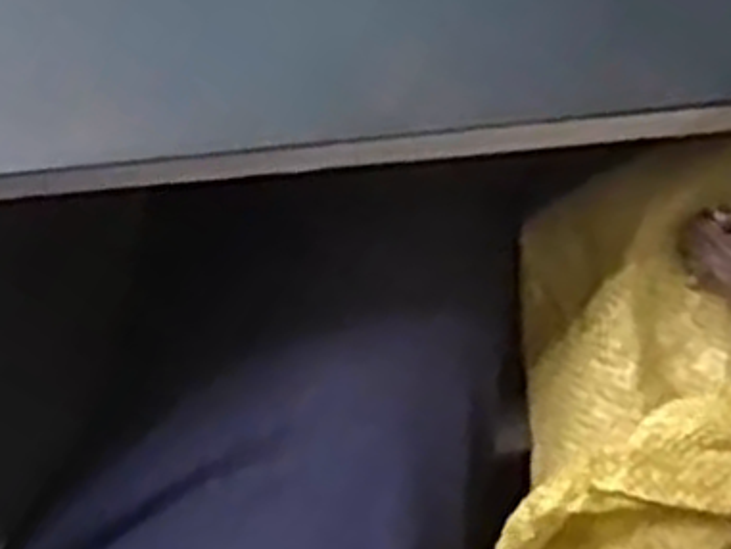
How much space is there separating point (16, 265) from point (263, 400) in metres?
0.15

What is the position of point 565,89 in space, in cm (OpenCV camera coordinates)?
(5.9, -5.8, 41.8)

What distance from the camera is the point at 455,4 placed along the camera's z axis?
415 mm

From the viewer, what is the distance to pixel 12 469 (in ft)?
1.95

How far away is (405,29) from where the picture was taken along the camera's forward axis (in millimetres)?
412

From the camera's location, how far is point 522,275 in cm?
52.5

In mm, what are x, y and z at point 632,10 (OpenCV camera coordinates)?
(79, -82, 421)

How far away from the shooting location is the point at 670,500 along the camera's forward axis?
0.46 m

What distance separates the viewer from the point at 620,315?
0.49 metres

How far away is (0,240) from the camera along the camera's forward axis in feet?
1.81

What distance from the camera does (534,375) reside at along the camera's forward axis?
52.9 cm

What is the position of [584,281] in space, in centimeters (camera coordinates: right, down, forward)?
(7.8, 0.2, 51.4)

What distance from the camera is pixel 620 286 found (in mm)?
492

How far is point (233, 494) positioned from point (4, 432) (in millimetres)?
162
